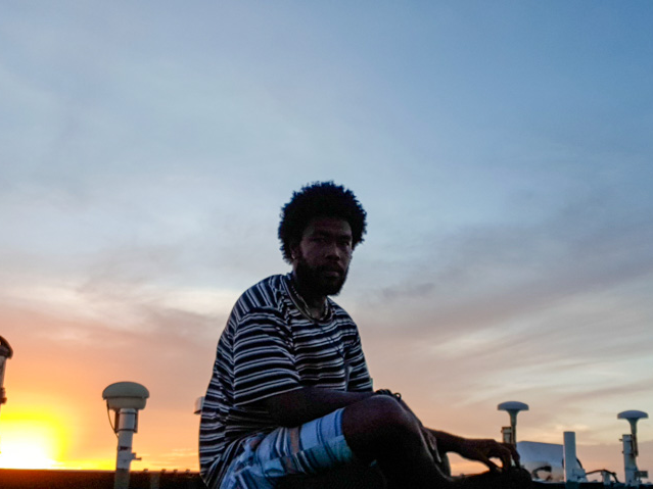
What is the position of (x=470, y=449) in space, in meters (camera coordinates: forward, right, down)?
(3.12, 0.61, 0.87)

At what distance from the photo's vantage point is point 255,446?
2824 millimetres

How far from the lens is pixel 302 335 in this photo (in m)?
3.22

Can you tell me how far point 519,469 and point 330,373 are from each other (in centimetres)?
91

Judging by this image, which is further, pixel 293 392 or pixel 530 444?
pixel 530 444

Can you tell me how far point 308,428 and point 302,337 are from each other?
0.66 metres

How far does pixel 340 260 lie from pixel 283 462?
3.44 ft

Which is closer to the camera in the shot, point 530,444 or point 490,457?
point 490,457

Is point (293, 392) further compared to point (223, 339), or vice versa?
point (223, 339)

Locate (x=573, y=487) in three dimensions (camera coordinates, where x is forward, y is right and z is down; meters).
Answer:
(7.75, 2.60, 2.56)

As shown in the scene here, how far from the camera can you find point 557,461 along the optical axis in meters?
8.06

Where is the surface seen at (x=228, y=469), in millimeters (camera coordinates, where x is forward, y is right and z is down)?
(2910, -384, 881)

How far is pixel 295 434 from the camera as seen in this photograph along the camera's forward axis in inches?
105

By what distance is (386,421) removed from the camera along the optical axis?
93.9 inches

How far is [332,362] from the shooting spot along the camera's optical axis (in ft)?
11.0

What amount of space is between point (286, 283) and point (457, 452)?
1052 mm

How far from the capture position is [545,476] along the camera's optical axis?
7972 millimetres

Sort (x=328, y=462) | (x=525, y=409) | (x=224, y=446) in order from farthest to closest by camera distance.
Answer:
(x=525, y=409) → (x=224, y=446) → (x=328, y=462)

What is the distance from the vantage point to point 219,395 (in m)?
3.17

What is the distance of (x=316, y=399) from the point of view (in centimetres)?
265

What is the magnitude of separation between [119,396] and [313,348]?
4279 mm

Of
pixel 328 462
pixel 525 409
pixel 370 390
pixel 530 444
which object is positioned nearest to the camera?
pixel 328 462

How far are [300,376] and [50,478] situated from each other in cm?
380
